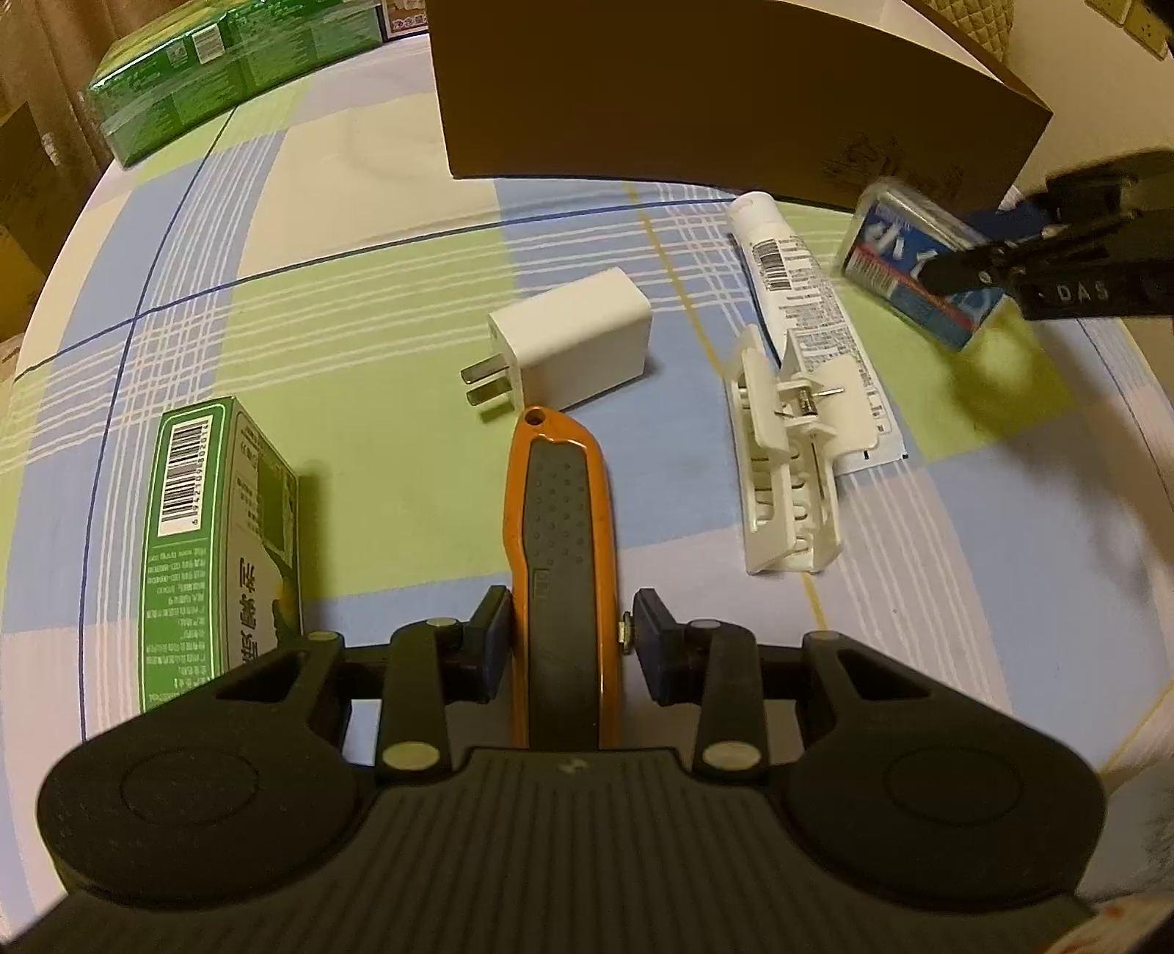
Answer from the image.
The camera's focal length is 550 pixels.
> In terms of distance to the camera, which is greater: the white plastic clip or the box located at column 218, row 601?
the white plastic clip
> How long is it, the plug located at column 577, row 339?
approx. 6.4 centimetres
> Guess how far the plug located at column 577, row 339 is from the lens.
approx. 16.3 centimetres
